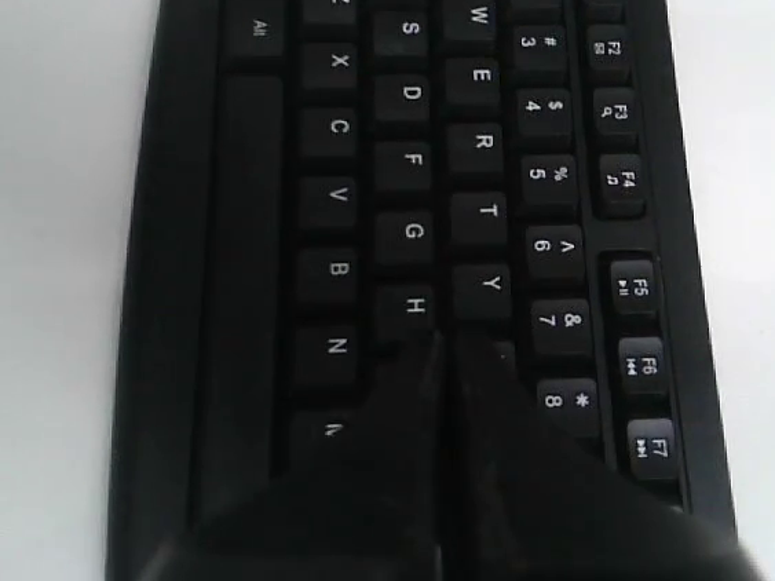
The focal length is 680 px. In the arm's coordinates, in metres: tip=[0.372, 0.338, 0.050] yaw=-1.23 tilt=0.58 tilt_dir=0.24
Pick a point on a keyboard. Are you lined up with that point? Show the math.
Keyboard: pixel (410, 120)
Going straight down, the gripper lands at: (431, 404)
Offset right in the image ≈ -0.006 m
Offset up in the image ≈ 0.072 m
Image right, in the arm's axes = (cos(yaw), sin(yaw)) = (cos(-1.23), sin(-1.23)) = (0.334, -0.942)
Image up, in the arm's axes = (-sin(yaw), cos(yaw)) = (0.942, 0.334)
Move = offset right × image right + offset up × image up = -0.006 × (0.334, -0.942) + 0.072 × (0.942, 0.334) = (0.066, 0.030) m
Target = tip + move = (0.372, 0.338) + (0.066, 0.030) = (0.438, 0.368) m
Distance to move = √(0.066² + 0.030²) = 0.072 m
Lined up (within 0.02 m)? 0.072 ≥ 0.02, so no
